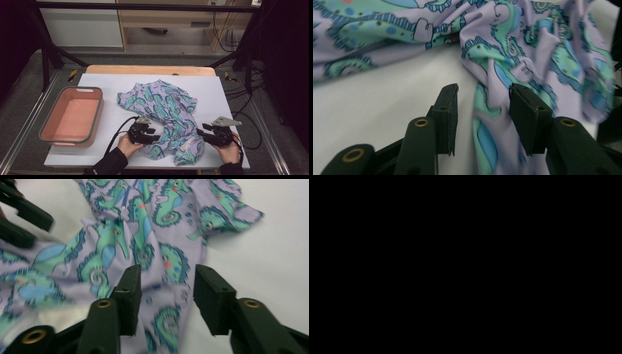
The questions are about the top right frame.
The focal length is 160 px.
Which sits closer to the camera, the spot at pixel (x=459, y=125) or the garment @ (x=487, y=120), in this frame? garment @ (x=487, y=120)
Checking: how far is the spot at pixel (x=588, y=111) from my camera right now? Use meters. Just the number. 0.152
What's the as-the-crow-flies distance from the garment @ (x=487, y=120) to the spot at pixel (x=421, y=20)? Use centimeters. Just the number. 10.0
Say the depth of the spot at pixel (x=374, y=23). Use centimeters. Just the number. 11.4
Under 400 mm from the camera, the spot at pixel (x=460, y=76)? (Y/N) Y
